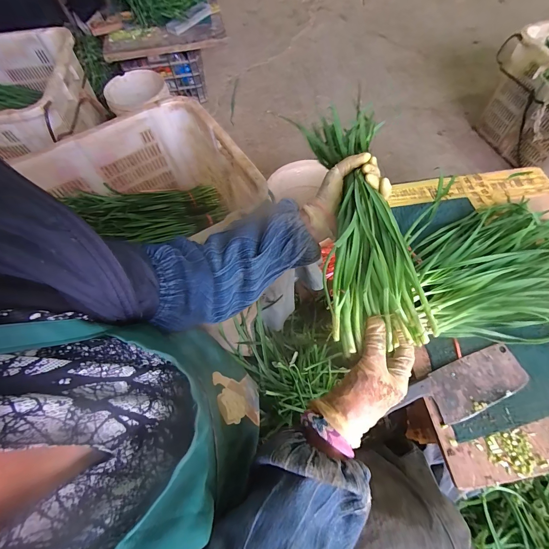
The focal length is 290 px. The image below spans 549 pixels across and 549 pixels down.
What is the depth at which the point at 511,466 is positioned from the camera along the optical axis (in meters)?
0.45

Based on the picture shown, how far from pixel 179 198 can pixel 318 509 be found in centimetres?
88.7

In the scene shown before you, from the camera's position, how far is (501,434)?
1.553 feet

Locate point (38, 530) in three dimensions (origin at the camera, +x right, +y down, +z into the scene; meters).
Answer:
(-0.137, 0.149, 0.170)

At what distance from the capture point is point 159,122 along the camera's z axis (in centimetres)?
80.8

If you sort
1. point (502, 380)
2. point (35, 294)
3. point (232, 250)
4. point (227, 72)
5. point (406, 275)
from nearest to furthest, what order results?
point (35, 294) → point (406, 275) → point (232, 250) → point (502, 380) → point (227, 72)

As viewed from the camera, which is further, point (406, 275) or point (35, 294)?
point (406, 275)

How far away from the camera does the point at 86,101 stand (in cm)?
104.3

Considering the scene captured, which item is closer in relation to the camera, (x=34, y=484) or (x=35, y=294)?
(x=34, y=484)

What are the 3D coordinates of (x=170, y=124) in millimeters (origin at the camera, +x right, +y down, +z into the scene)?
(-291, -418, 814)

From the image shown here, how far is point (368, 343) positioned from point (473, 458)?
13.37 inches

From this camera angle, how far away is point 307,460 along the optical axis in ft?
0.86

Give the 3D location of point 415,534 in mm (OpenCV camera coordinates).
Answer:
(164, 303, 340)

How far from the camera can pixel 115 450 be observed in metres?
0.22

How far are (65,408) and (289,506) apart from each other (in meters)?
0.21

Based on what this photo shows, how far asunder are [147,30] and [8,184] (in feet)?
4.28

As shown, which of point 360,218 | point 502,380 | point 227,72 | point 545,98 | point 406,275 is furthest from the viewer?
point 227,72

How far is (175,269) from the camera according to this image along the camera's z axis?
358 mm

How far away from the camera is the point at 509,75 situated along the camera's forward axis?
43.07 inches

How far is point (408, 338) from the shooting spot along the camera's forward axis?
297mm

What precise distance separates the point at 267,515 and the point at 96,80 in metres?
1.71

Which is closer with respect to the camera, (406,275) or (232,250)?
(406,275)

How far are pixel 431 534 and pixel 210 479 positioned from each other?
0.881ft
